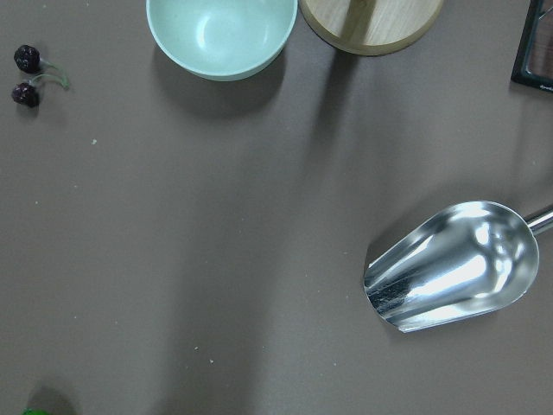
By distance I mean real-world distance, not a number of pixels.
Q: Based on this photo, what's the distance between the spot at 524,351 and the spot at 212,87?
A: Close to 39.6 cm.
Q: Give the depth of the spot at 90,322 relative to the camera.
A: Roughly 39.1 cm from the viewpoint.
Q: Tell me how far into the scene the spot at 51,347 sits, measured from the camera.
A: Approximately 39.0 cm.
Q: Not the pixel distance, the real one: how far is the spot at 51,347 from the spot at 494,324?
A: approx 42.8 cm
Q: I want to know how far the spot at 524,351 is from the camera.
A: Somewhere near 37.6 cm.
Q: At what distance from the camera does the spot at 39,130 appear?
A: About 40.7 cm.
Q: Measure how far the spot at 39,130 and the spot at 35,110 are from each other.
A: Around 2.1 cm, point to point.
